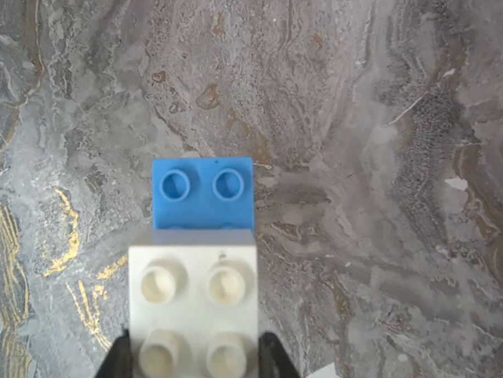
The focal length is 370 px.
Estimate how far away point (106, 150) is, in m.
0.235
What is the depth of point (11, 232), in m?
0.236
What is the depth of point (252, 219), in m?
0.107
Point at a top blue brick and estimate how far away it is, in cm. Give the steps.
Position in the image: (202, 190)
Edge pixels: (153, 193), (253, 193)
Size in pixels = 253 - 153 = 100 px
Real size ≈ 2.9 cm
Depth = focal length * real size / size in pixels = 370 * 2.9 / 100 = 10.7 cm
